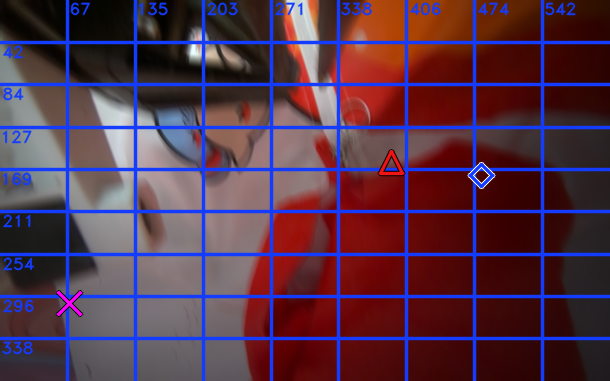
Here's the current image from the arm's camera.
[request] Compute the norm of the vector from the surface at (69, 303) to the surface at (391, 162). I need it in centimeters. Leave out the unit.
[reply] 51.0
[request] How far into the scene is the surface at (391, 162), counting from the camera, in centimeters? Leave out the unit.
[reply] 13.5
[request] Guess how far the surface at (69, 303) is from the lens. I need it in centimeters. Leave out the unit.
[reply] 33.8
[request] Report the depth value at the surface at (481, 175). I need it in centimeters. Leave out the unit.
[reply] 11.7
